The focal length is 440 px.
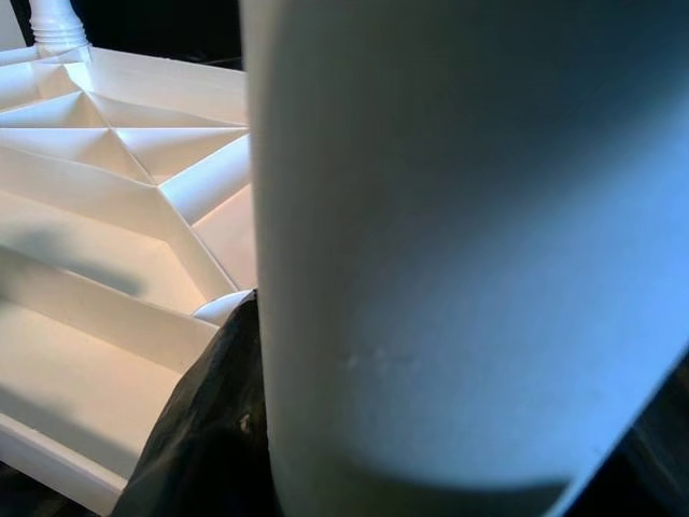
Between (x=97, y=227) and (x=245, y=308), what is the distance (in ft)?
0.555

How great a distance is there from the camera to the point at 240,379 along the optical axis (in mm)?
64

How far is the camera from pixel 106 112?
0.888 ft

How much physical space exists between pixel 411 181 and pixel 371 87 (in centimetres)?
1.1

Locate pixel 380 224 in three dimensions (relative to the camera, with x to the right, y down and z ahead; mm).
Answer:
(4, -3, 51)

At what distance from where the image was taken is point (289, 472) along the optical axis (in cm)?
6.1

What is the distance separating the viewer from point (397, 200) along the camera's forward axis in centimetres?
5.0

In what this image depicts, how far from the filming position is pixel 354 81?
4.4 centimetres

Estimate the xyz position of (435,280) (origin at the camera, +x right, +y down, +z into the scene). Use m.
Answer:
(0.011, 0.003, 0.053)

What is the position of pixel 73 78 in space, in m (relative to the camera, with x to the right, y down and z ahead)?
(-0.207, -0.133, 0.335)

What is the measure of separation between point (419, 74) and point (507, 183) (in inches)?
0.59

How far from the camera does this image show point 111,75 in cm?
34.0

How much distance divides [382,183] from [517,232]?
0.64 inches

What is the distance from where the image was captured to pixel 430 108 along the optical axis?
4.5 cm

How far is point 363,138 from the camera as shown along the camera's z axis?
0.047 m

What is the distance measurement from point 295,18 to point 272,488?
0.061 m

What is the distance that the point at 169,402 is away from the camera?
6.5 centimetres
